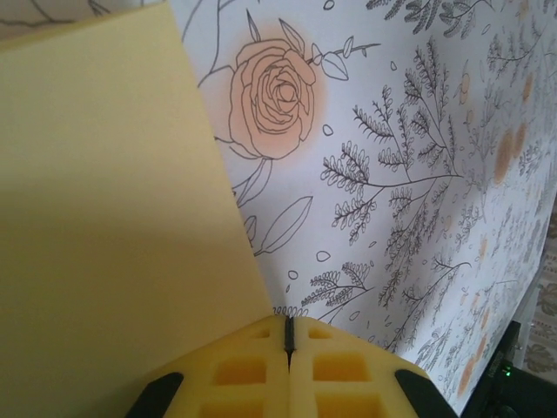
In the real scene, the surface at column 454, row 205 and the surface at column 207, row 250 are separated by 15 centimeters, point to point.
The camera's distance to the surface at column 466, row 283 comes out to 23 centimeters.
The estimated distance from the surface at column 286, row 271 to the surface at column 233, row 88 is 5 centimeters.
